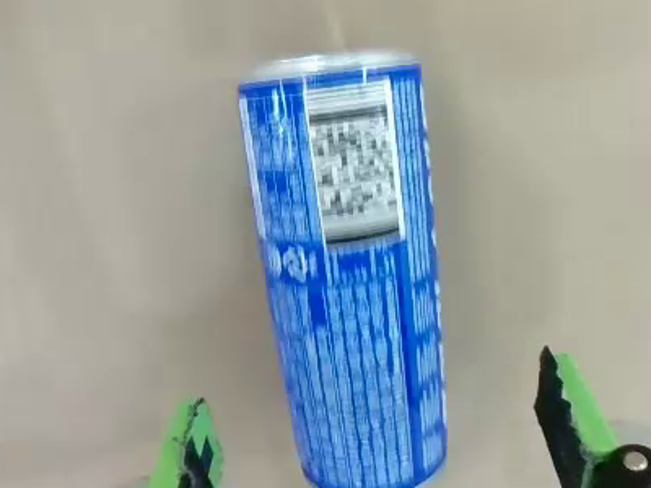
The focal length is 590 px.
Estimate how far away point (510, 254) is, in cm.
21.0
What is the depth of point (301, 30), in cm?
18.2
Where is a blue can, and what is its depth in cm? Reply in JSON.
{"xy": [334, 124], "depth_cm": 14.0}
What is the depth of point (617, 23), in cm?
19.0
